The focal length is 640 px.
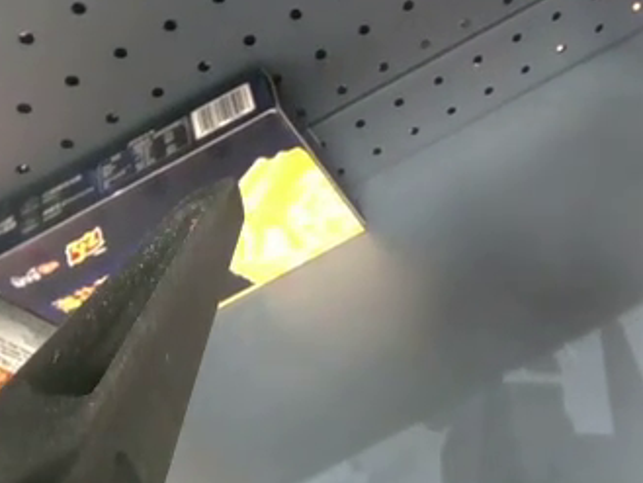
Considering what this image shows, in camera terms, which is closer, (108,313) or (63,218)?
(108,313)

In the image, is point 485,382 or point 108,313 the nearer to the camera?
point 108,313

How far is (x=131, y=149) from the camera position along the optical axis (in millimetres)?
329

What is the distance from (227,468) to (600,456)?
18.2cm

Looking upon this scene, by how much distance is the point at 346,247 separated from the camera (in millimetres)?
380

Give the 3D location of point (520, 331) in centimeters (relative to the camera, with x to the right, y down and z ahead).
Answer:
(9.6, 4.4, 30.3)

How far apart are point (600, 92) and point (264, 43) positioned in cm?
19.1

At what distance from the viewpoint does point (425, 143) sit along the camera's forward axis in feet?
1.282

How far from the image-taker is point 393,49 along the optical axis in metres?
0.341

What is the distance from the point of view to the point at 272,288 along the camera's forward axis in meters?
0.386

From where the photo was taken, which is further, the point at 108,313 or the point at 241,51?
the point at 241,51

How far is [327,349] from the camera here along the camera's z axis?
1.138ft

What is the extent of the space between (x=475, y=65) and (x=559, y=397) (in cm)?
19.0

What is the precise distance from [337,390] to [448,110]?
17.5cm

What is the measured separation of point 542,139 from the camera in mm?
357

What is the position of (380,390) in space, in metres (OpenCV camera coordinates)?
(0.030, 0.073, 0.321)

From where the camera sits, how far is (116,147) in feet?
1.102

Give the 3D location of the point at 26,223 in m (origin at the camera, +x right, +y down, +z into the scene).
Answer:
(-0.134, -0.008, 0.329)

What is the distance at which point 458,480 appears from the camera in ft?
0.919

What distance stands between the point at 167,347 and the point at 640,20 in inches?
14.40

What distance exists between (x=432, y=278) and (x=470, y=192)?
5.7 centimetres
